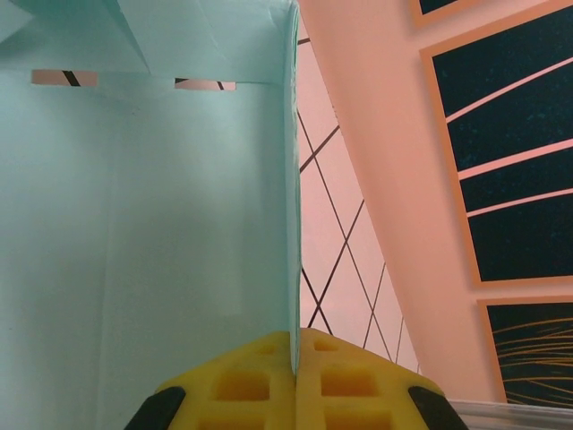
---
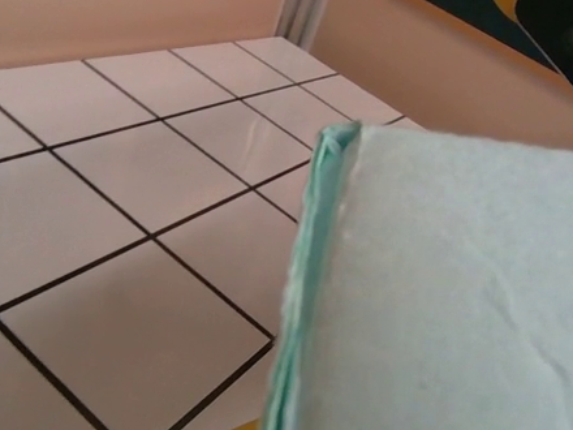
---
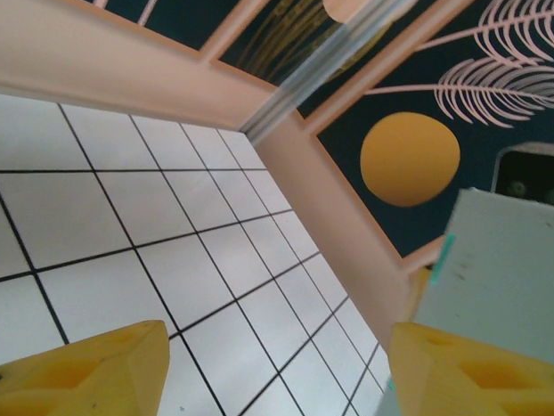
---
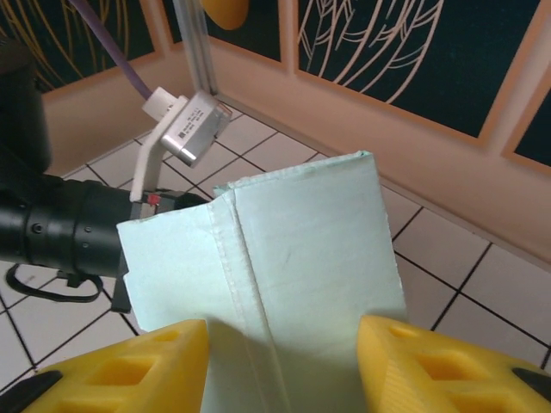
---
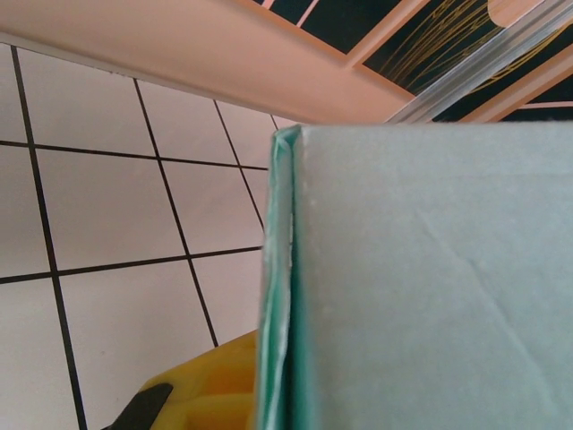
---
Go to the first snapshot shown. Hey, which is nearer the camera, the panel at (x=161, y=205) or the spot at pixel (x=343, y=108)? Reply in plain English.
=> The panel at (x=161, y=205) is nearer.
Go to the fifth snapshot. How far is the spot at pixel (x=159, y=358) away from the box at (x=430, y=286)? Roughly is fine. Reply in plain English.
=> That's roughly 230 millimetres.
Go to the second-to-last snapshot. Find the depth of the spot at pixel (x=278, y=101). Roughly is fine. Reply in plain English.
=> I'd say 667 millimetres.
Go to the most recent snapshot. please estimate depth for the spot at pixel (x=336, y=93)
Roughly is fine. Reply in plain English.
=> That's 579 millimetres.
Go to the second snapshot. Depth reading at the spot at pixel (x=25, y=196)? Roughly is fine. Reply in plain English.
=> About 308 millimetres.
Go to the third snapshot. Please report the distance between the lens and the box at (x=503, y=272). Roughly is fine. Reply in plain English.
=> It's about 124 millimetres away.
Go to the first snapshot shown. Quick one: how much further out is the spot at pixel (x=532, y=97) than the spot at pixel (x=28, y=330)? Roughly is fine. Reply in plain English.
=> I'd say 253 millimetres.
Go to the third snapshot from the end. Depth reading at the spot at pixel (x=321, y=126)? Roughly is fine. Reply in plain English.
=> Somewhere near 748 millimetres.
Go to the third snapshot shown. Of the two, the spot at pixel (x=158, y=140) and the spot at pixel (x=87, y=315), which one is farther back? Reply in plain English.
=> The farther one is the spot at pixel (x=158, y=140).
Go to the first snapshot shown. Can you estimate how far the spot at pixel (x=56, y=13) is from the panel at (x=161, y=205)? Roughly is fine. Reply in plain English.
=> Close to 83 millimetres.
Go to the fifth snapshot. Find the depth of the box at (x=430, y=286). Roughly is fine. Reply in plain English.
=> It's about 64 millimetres away.
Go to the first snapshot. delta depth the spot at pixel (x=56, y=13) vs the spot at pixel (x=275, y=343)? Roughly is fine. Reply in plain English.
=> Roughly 54 millimetres farther from the camera.
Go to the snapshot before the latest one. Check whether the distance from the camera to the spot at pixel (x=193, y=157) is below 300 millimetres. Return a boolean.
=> True
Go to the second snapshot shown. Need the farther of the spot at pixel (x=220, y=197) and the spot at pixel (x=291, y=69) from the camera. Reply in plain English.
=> The farther one is the spot at pixel (x=291, y=69).
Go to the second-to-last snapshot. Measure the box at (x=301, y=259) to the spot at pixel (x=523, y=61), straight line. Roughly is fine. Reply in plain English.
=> I'd say 397 millimetres.
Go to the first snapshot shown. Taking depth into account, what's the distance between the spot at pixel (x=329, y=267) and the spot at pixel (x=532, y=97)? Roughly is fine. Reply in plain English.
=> Roughly 280 millimetres.
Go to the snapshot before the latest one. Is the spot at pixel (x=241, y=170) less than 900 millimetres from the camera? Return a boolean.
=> True
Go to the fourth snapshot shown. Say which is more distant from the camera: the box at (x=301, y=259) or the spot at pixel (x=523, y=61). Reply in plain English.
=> It would be the spot at pixel (x=523, y=61).
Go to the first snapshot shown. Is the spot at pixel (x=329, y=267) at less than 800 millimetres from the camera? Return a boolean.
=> True
